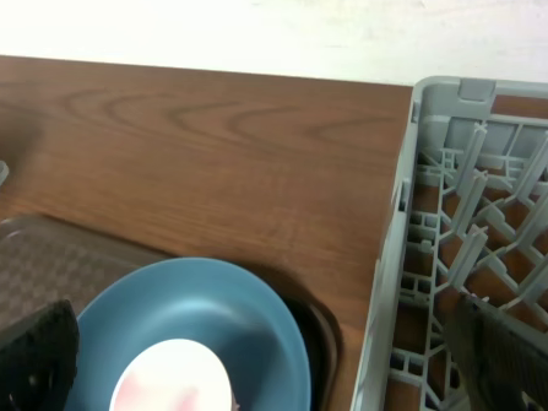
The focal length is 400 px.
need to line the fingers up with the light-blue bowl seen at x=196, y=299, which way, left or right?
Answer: Left.
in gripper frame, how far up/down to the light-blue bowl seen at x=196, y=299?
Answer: You'd move 165 mm down.
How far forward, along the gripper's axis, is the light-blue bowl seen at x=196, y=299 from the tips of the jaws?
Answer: The light-blue bowl seen at x=196, y=299 is 207 mm ahead.
